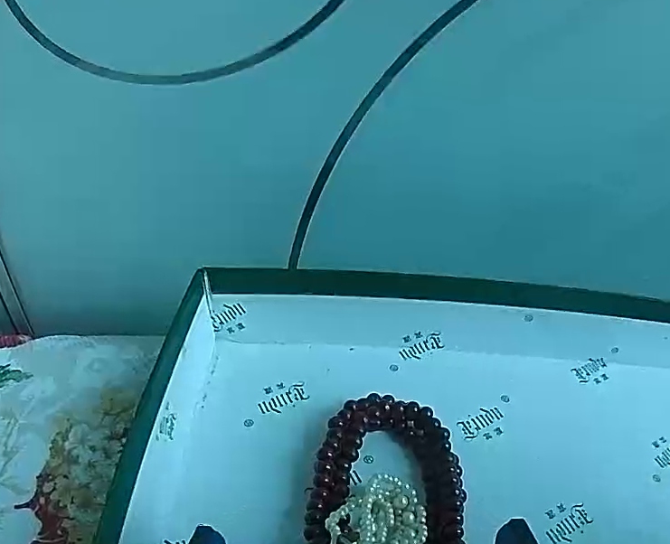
> Camera-to-point (606, 61) range in cm? Leave out the unit.
18.9
> Camera-to-point (177, 385) range in cm? Leave out the unit.
17.6
> Camera-to-point (516, 484) range in cm? Leave out the unit.
16.7
> Camera-to-point (325, 7) range in cm? Leave out the unit.
18.7
